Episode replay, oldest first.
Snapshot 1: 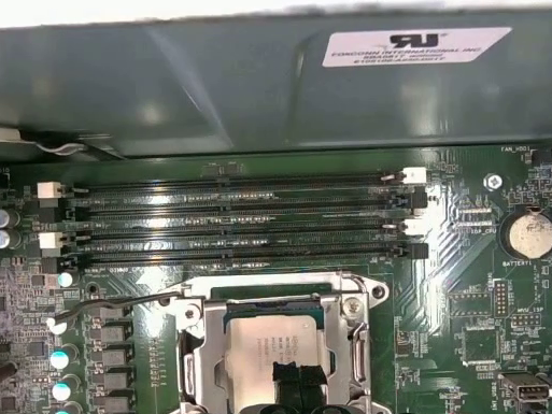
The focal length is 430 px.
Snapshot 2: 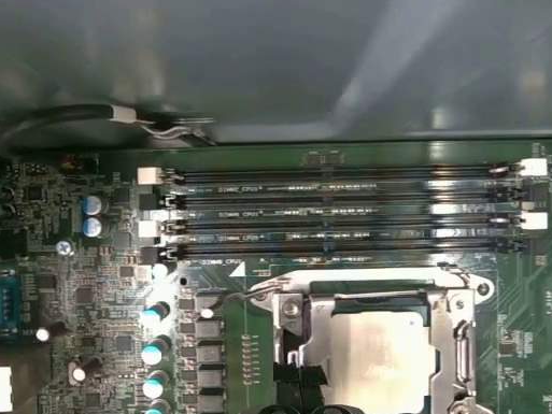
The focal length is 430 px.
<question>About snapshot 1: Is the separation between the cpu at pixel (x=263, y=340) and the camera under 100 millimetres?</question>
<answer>no</answer>
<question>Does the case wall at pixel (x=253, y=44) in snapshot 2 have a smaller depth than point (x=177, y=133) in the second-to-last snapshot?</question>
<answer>yes</answer>
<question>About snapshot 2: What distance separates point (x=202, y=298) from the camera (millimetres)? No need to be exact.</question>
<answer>176</answer>
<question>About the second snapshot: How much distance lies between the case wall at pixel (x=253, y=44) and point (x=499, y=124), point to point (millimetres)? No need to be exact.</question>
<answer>117</answer>
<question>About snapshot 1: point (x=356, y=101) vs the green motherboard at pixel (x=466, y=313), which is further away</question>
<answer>green motherboard at pixel (x=466, y=313)</answer>
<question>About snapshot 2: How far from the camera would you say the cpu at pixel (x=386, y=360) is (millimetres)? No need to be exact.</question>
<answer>173</answer>
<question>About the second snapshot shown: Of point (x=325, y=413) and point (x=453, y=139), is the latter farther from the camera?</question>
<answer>yes</answer>
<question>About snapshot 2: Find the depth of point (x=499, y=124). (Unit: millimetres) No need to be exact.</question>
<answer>163</answer>
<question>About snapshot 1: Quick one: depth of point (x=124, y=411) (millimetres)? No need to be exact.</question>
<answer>182</answer>
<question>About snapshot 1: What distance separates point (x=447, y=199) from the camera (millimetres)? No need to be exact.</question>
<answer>190</answer>
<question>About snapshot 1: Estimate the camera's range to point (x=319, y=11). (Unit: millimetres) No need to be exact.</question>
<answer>66</answer>
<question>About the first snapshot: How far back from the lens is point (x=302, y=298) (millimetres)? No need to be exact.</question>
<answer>184</answer>
